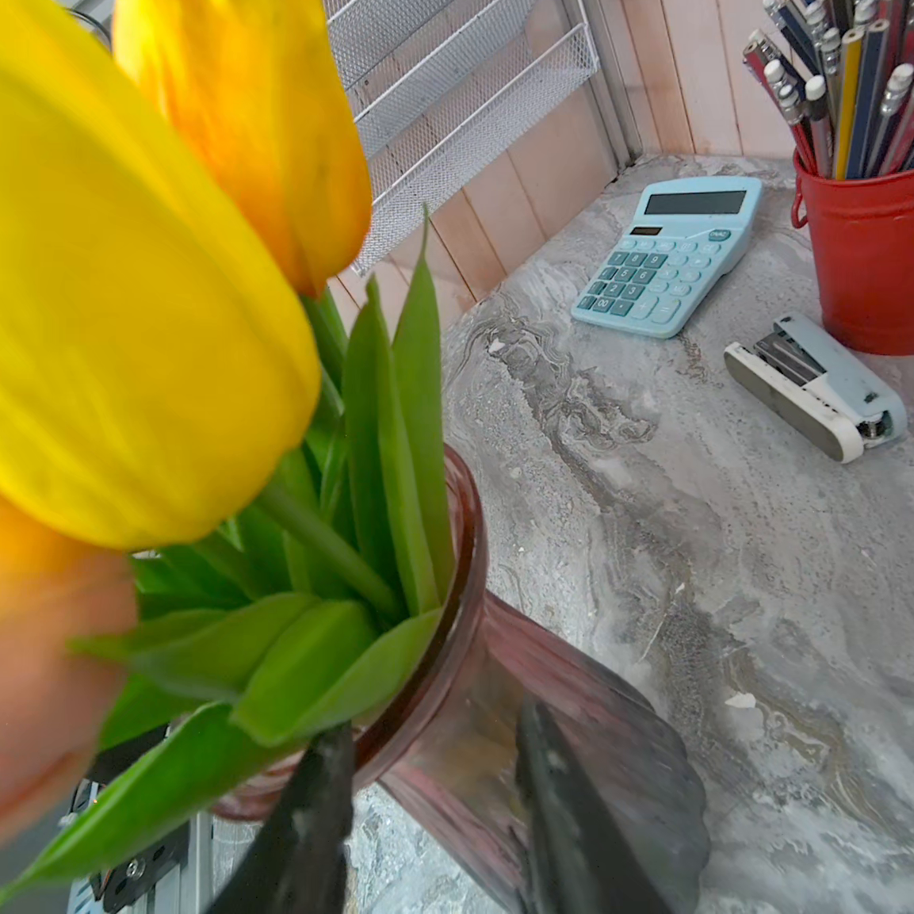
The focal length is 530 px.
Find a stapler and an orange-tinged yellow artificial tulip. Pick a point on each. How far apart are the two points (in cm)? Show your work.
Stapler: pixel (796, 370), depth: about 33.1 cm
Orange-tinged yellow artificial tulip: pixel (219, 30), depth: about 7.2 cm
Gap in the image plane: about 25.3 cm
Depth gap = 33.1 - 7.2 = 25.9 cm
Distance = sqrt(gap in the image plane^2 + depth gap^2) = sqrt(25.3^2 + 25.9^2) = 36.2 cm
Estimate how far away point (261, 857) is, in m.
0.068
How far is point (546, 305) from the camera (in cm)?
57.8
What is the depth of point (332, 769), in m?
0.083
